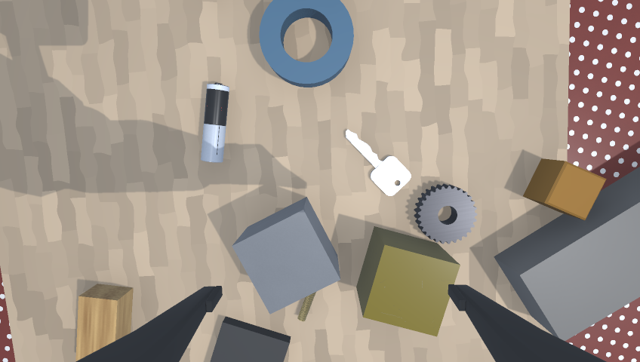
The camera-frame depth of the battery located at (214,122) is 24.7 cm.
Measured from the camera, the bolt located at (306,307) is 26.8 cm away.
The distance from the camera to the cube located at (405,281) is 22.5 cm.
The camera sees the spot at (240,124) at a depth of 26.1 cm.
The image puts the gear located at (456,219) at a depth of 25.5 cm.
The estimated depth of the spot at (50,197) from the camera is 26.8 cm.
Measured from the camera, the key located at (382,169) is 26.1 cm away.
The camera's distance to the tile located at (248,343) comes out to 27.0 cm.
